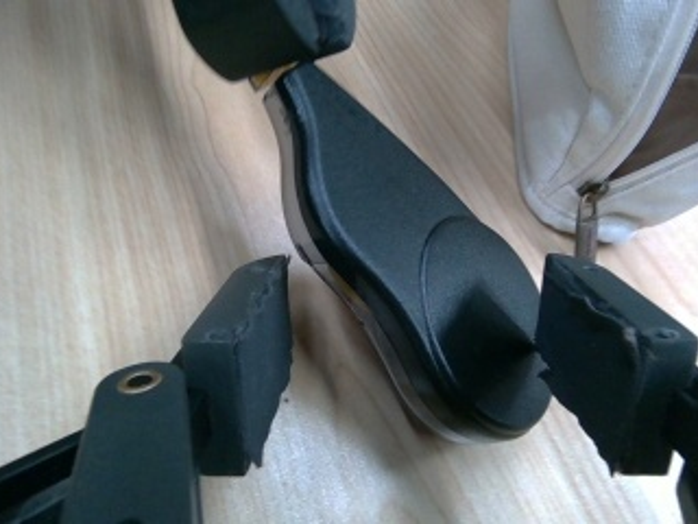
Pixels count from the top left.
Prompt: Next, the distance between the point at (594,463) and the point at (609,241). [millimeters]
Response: Around 76 mm, point to point.

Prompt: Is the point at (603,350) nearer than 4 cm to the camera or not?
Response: nope

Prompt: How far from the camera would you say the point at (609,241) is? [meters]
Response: Depth: 0.156 m.

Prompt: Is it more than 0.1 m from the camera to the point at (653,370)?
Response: nope

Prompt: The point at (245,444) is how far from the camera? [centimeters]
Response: 6.6 cm.

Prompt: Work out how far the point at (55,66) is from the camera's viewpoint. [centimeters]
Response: Depth: 13.7 cm.

